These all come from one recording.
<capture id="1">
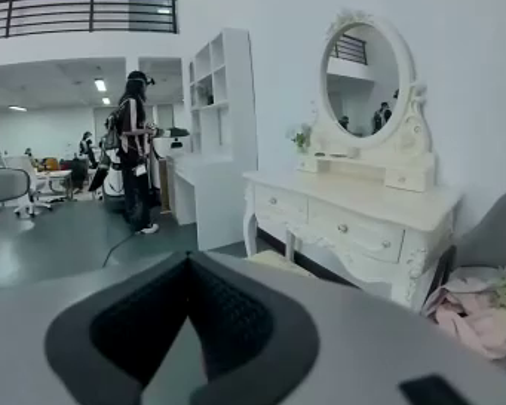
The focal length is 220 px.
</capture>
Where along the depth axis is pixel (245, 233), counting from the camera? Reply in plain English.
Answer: The distance from the camera to pixel (245, 233) is 4.7ft.
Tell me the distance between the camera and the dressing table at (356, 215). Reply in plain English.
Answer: The picture puts the dressing table at (356, 215) at a depth of 2.5ft.
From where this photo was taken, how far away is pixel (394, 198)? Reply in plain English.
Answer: The z-distance from the camera to pixel (394, 198) is 2.6ft.
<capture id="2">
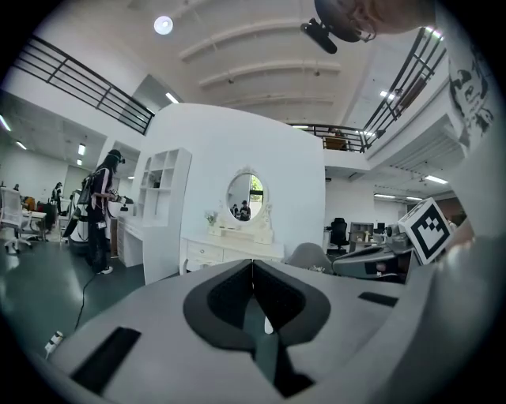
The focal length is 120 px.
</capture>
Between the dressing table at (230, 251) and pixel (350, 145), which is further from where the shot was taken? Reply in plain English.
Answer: Comparing the dressing table at (230, 251) and pixel (350, 145), the more distant object is pixel (350, 145).
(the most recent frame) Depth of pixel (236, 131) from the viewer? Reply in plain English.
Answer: The camera sees pixel (236, 131) at a depth of 5.1ft.
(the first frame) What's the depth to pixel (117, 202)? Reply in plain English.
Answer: The camera depth at pixel (117, 202) is 9.1ft.
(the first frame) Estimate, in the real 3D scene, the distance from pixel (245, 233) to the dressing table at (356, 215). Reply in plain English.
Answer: A straight line from pixel (245, 233) to the dressing table at (356, 215) would be 2.6ft long.
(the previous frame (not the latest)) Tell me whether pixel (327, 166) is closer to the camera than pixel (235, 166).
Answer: Yes.
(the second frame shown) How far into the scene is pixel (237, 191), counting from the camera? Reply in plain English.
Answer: The estimated depth of pixel (237, 191) from the camera is 4.7ft.
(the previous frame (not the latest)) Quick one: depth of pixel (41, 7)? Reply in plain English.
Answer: The picture puts pixel (41, 7) at a depth of 5.2ft.
